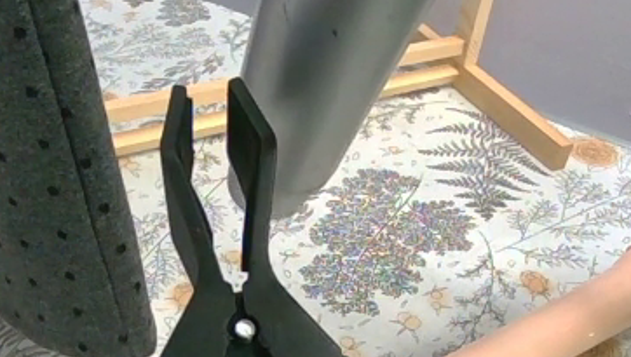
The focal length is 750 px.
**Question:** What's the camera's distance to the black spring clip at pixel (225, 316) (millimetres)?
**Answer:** About 134 millimetres.

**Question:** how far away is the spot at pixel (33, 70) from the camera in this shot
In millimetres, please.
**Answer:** About 259 millimetres.

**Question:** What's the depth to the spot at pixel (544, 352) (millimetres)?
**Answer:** About 403 millimetres.

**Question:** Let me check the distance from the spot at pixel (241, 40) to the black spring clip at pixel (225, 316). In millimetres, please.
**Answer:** About 602 millimetres.

